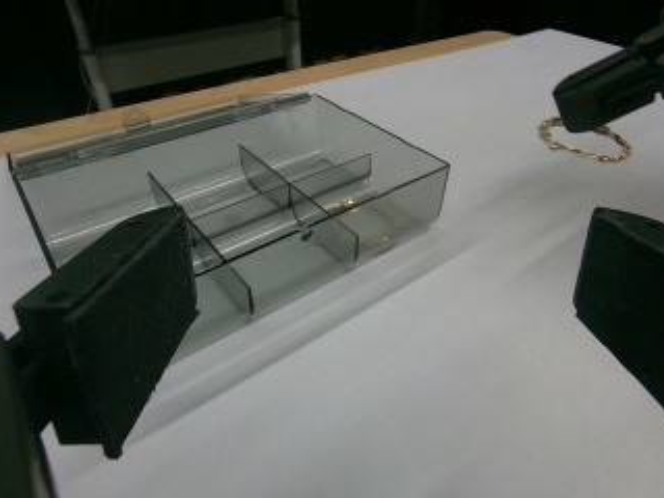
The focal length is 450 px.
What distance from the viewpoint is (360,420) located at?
0.576 ft

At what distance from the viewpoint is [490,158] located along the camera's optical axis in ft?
1.113

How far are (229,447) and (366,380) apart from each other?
59 mm

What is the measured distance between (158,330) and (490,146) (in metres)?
0.330

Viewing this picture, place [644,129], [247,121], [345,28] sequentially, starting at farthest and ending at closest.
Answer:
[345,28] → [644,129] → [247,121]

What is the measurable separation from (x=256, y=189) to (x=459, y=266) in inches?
5.46

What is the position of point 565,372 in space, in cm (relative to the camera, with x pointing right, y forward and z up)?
(10.1, 18.9, -5.3)

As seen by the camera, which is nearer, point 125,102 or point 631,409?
point 631,409

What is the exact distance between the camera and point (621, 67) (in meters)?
0.216

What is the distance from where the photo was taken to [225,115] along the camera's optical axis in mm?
291

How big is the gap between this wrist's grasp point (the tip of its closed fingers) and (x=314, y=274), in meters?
0.117

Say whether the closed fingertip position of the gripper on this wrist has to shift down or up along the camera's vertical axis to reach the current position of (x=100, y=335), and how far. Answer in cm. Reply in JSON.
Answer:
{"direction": "down", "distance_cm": 1.7}

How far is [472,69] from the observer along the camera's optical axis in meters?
0.507

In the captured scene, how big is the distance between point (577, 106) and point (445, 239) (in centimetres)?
9.7

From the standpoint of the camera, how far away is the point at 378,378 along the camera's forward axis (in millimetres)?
190

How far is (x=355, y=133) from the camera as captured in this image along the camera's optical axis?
11.43 inches

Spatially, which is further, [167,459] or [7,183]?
[7,183]

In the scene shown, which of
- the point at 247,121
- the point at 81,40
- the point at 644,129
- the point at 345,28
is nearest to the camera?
the point at 247,121

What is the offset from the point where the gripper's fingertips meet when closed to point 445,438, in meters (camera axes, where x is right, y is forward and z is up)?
(0.033, 0.061, -0.077)

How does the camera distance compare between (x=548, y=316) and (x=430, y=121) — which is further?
(x=430, y=121)

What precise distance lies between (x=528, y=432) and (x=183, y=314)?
5.61 inches

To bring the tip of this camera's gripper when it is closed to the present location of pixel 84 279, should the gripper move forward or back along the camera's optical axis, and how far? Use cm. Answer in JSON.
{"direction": "back", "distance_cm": 3.8}

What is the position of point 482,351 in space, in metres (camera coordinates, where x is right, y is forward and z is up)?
(0.068, 0.200, -0.046)

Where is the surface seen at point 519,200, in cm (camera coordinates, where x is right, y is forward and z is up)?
(12.5, 29.5, 3.3)

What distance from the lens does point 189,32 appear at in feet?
5.913

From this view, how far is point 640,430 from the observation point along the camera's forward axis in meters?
0.168

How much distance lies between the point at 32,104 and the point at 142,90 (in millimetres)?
366
